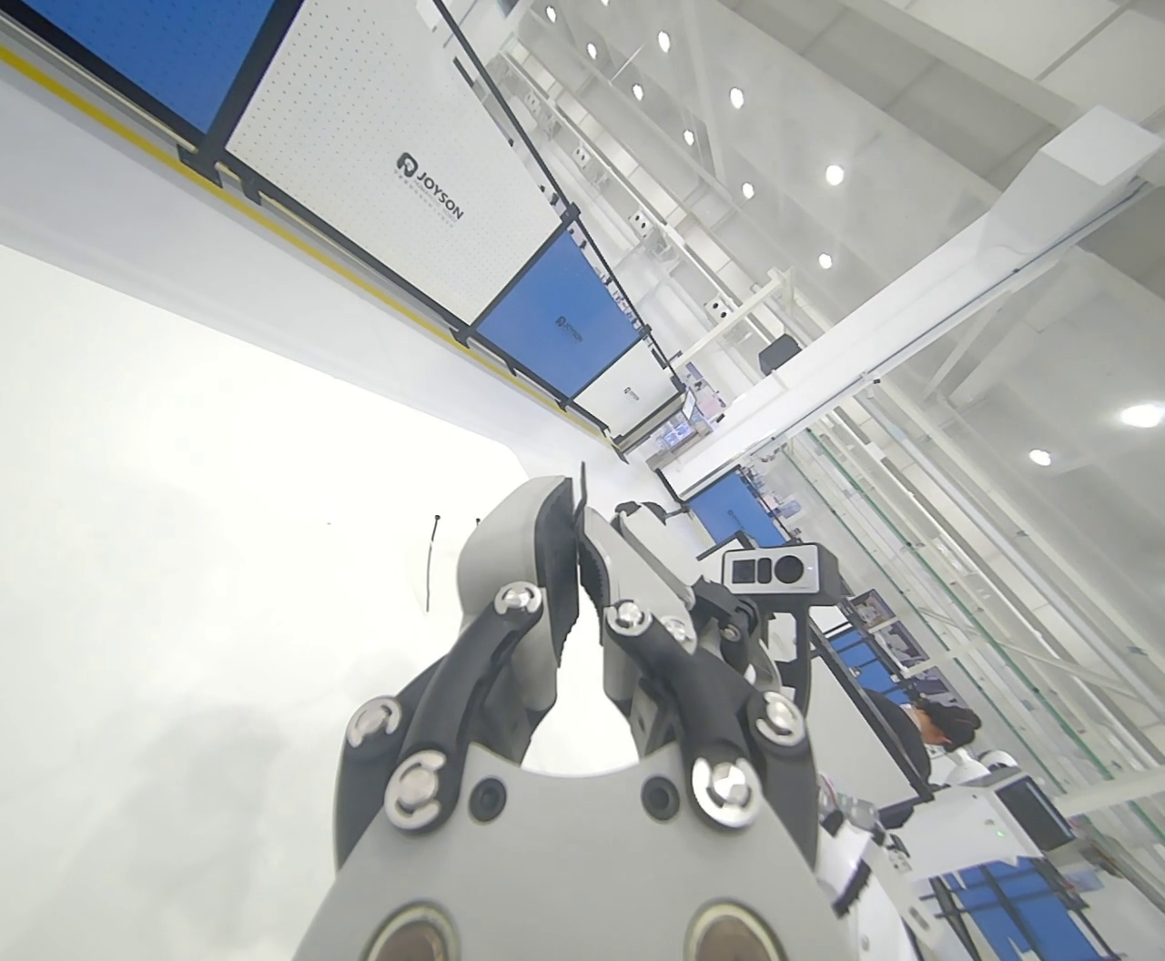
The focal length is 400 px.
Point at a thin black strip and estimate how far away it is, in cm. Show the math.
Position in the image: (572, 211)
Opposite edges: (476, 327), (576, 208)
Size in pixels = sqrt((576 - 476)^2 + (327 - 208)^2) = 155 px
True size ≈ 75.7 cm
Depth = focal length * true size / size in pixels = 400 * 75.7 / 155 = 195.4 cm
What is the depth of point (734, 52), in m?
3.797
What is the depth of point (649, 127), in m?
5.043
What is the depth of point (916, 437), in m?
4.041
